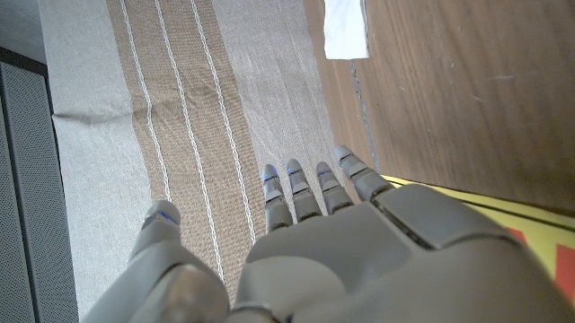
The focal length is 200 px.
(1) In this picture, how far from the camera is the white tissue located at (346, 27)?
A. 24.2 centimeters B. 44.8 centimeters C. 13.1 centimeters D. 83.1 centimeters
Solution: A
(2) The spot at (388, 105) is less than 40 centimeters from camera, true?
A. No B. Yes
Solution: B
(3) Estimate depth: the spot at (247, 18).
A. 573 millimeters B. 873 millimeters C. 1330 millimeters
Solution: A
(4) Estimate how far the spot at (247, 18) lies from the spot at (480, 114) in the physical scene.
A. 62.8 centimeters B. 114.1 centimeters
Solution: A
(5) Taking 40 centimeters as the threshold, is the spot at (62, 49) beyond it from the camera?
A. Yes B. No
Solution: A
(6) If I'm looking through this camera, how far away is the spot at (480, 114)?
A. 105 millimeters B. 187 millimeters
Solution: A
